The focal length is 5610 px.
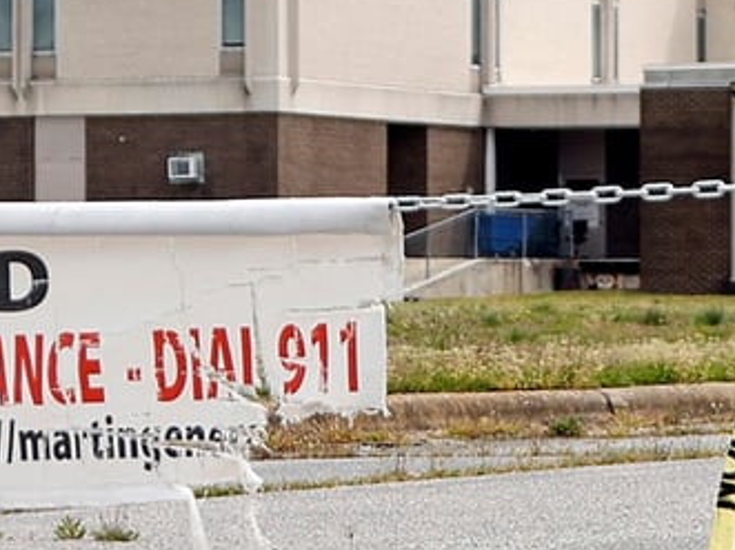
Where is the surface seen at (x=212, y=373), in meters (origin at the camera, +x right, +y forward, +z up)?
(-0.47, 17.04, -0.30)

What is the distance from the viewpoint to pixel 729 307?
77.0 meters

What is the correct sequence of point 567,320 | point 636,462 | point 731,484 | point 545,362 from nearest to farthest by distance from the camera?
1. point 731,484
2. point 636,462
3. point 545,362
4. point 567,320

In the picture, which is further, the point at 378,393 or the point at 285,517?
the point at 285,517

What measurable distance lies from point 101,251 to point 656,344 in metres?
36.1

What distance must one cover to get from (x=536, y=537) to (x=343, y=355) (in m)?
6.07

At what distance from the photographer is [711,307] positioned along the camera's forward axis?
246 ft

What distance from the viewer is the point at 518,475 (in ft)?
95.8

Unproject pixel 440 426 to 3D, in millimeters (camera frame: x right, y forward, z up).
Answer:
(500, 38309, -1038)

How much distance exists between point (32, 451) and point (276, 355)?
3.08ft

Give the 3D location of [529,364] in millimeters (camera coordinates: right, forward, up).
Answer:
(1284, 44524, -713)

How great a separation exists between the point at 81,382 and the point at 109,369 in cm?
12

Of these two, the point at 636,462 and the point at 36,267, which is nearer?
the point at 36,267

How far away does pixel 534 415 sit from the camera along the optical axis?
3977cm

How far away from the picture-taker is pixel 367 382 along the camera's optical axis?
54.9ft

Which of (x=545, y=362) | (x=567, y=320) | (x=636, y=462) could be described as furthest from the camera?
(x=567, y=320)

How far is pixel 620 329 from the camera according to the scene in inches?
2464

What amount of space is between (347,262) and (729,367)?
28.5m

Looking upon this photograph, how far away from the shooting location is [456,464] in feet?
103

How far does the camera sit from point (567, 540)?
887 inches

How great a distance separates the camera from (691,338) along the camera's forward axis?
56.9 meters

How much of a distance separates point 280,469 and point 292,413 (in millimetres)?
14805

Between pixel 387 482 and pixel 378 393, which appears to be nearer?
pixel 378 393
